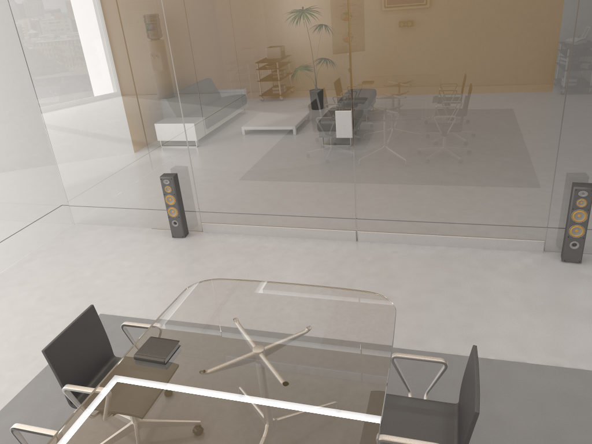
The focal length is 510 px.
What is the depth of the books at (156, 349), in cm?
267.1
